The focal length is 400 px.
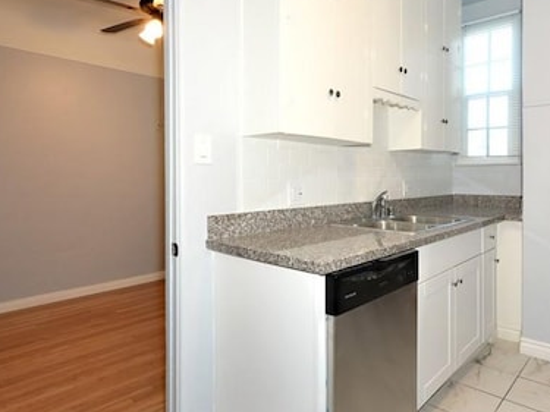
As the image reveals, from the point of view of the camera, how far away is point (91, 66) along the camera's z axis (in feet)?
14.4

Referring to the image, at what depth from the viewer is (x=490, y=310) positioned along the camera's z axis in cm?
266

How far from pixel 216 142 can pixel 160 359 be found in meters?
1.69

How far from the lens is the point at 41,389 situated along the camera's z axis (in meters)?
2.56

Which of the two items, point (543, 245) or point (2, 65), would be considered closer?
point (543, 245)

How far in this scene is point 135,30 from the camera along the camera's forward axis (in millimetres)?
3960

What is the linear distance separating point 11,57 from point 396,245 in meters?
3.98

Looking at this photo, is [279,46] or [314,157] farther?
[314,157]

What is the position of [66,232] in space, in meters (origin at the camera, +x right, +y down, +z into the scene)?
(-2.06, 0.24, 4.39)

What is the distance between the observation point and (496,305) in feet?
9.16

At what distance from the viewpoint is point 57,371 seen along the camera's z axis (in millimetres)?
2764

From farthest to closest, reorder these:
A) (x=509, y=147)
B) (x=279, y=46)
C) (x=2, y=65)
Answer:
(x=2, y=65)
(x=509, y=147)
(x=279, y=46)

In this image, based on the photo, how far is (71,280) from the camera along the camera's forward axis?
4428mm

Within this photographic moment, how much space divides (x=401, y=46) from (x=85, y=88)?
3382 millimetres

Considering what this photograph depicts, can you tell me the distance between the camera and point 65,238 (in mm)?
4378

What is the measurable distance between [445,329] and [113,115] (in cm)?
407

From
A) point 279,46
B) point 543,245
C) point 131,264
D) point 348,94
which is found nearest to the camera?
point 279,46

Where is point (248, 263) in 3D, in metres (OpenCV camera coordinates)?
(-0.09, 0.23, 1.69)

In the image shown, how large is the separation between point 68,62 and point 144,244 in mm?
2118

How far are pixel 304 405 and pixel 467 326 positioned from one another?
1.34 meters

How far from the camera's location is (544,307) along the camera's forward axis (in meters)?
2.49

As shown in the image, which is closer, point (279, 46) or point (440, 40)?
point (279, 46)

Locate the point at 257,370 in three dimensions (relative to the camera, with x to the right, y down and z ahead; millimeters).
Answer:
(-53, 653, 1686)
